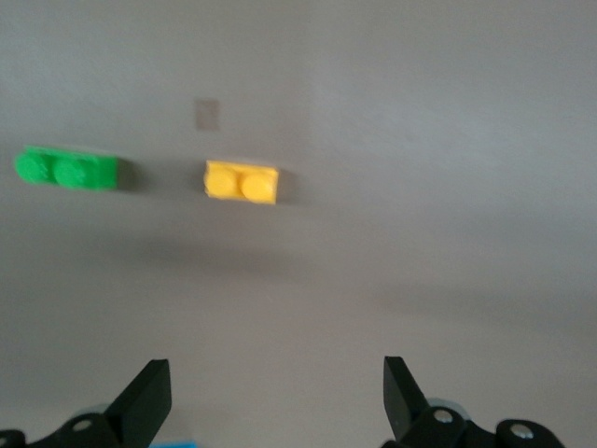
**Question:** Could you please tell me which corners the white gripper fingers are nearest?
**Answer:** The fingers are black, nearest the bottom corners.

**Question:** Need depth of point column 442, row 43 from the camera.
**Answer:** roughly 34.7 cm

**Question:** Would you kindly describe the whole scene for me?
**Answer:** A green toy brick and a yellow toy brick lie apart on a plain greyish surface, each casting a soft shadow to its right. Two dark gripper fingers reach in from the bottom corners, with an open space between them. A sliver of something blue is just visible at the bottom edge, near the left finger.

**Question:** Seen from the camera, which is farther off, the yellow block at column 242, row 183 or point column 216, row 312?
**Answer:** point column 216, row 312

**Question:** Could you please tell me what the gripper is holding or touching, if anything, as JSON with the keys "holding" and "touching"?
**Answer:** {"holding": null, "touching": null}

